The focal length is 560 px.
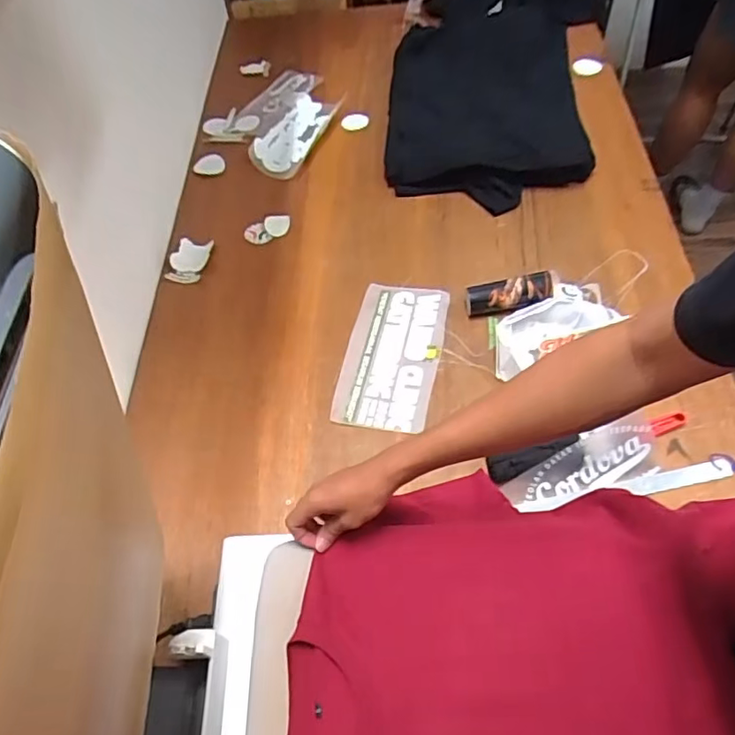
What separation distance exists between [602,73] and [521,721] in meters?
1.41

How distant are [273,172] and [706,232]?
174.2 centimetres

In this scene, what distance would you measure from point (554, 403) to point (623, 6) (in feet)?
6.46

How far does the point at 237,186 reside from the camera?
1.19 meters

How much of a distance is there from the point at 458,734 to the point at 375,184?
0.97 meters

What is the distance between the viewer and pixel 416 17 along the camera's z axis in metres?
1.57

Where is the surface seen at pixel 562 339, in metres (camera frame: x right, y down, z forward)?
(0.292, -0.036, 0.849)

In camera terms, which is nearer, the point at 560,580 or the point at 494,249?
the point at 560,580

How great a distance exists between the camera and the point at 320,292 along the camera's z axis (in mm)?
1006

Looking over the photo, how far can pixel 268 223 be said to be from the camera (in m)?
1.10

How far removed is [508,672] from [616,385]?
289 mm

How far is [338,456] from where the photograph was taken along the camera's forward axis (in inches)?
30.77

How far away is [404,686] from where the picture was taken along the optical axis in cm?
48.9

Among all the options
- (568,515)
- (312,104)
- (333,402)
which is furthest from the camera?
(312,104)

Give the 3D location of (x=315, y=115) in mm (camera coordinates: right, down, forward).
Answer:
(-109, -523, 1314)

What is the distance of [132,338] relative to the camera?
915 millimetres

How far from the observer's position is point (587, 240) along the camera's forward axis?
105.6cm

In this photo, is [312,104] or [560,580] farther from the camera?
[312,104]

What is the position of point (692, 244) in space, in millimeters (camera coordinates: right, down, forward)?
(1211, -439, 2174)

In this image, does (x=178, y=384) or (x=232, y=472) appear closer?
(x=232, y=472)

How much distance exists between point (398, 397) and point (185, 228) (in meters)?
0.56

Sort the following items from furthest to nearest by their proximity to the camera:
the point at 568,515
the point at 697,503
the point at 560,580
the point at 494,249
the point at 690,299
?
the point at 494,249 > the point at 697,503 > the point at 568,515 > the point at 560,580 > the point at 690,299

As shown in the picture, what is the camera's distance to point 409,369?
34.15 inches
